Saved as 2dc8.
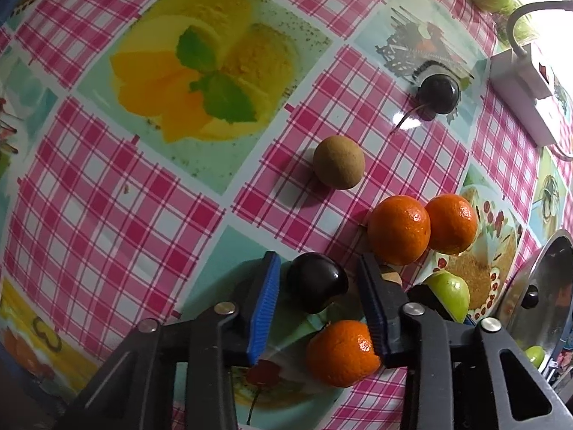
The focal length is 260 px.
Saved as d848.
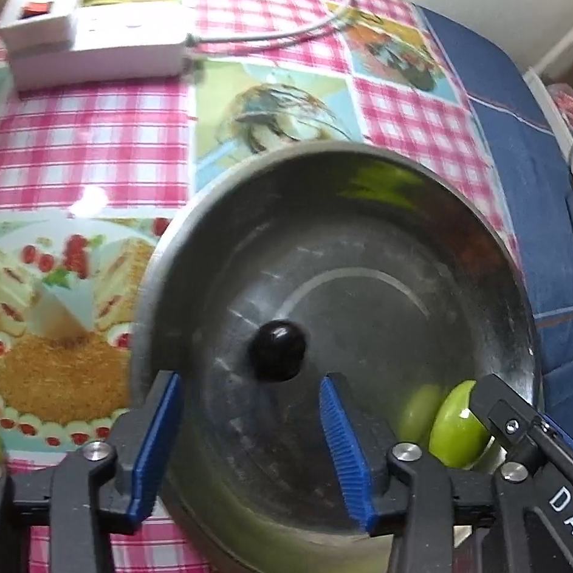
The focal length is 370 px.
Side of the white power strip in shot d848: left.
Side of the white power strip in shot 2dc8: right.
